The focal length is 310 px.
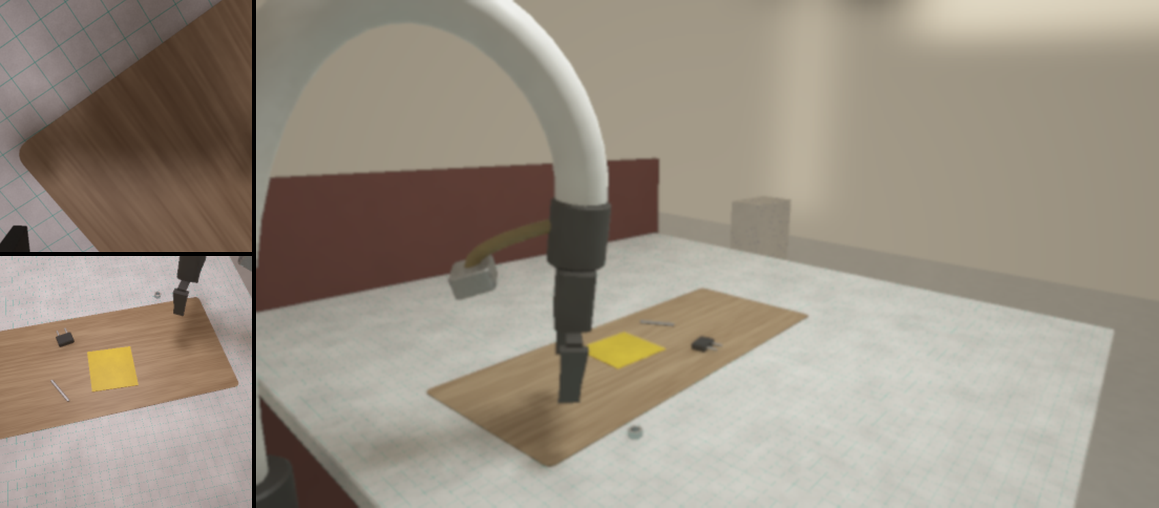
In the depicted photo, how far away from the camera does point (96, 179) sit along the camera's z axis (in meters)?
0.190

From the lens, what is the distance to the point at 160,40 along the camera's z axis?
0.173 meters

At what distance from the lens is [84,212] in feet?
0.643

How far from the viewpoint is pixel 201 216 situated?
0.649ft

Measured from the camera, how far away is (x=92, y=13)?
0.554 feet
